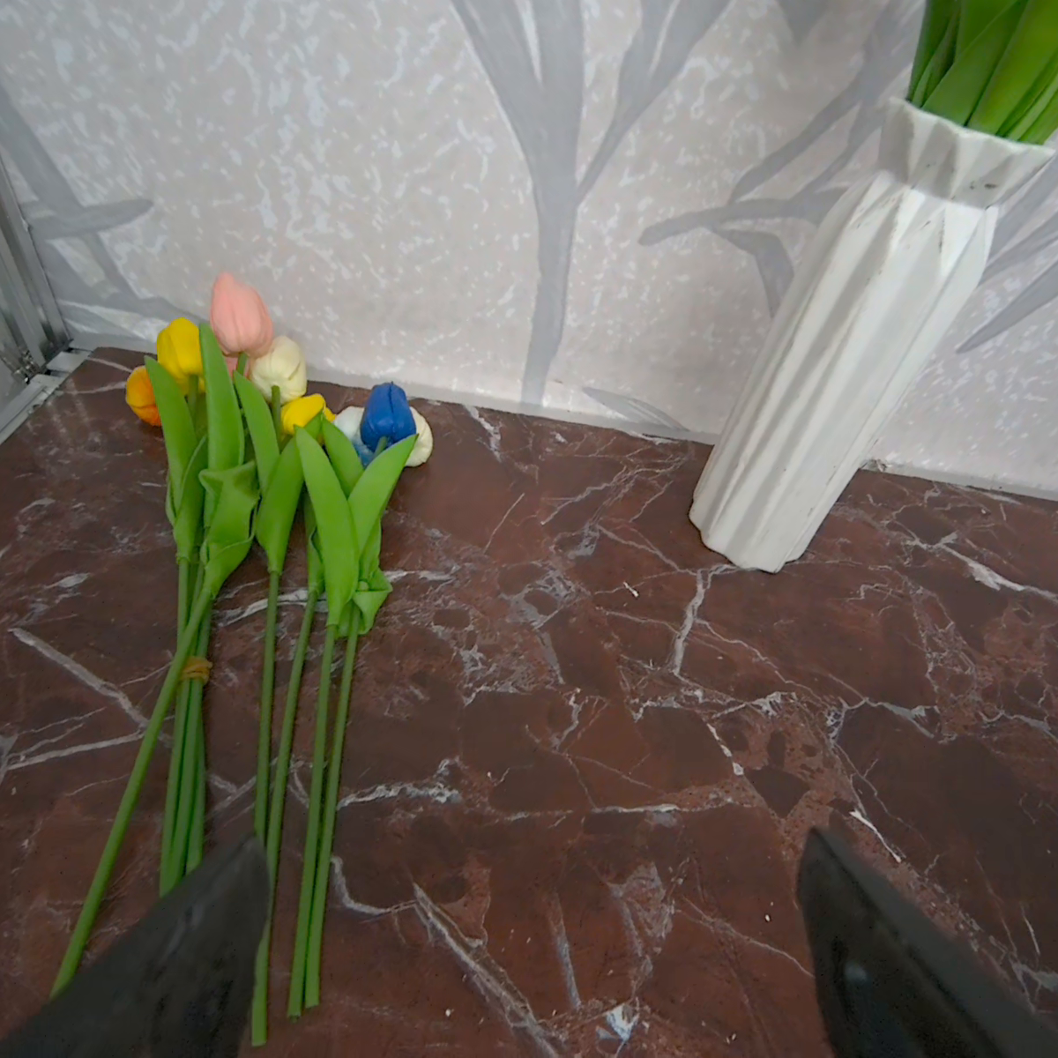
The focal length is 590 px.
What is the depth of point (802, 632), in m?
0.37
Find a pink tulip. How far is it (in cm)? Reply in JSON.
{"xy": [243, 324], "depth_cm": 35.2}
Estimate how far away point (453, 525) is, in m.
0.38
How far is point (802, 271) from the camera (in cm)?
31.1
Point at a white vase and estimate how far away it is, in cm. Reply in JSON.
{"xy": [896, 258], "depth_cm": 26.9}
